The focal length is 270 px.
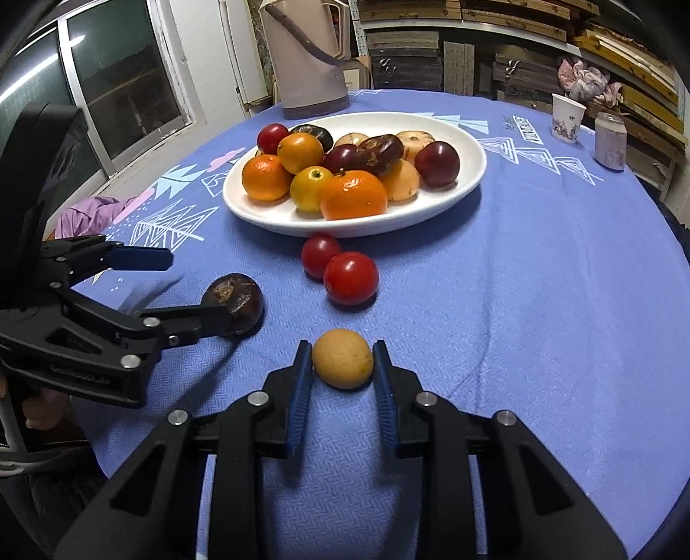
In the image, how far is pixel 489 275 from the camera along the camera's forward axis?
0.508ft

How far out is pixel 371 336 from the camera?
0.464ft

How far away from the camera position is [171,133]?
3.488 ft

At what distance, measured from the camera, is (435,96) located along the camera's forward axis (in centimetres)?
50.2

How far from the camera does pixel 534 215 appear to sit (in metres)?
0.187

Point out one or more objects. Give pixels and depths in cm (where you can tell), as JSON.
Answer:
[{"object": "small tan fruit", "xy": [342, 358], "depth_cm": 10.8}, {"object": "white plate", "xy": [471, 172]}, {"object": "blue tablecloth", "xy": [540, 301], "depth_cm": 13.4}]

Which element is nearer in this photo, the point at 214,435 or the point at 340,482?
the point at 214,435

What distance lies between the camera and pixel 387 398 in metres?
0.082

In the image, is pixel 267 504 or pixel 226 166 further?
pixel 226 166

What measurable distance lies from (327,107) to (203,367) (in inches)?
21.53

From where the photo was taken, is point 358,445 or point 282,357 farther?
point 282,357

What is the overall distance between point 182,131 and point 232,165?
1.167 meters

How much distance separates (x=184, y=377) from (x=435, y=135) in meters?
0.335

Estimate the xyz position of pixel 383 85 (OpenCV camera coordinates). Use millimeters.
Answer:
(218, -1077, 1174)

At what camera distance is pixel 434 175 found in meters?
0.196

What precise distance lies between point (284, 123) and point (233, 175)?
331 millimetres

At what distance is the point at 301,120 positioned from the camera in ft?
1.612

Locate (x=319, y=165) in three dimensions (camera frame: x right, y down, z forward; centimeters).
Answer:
(-2.1, -9.6, 20.7)
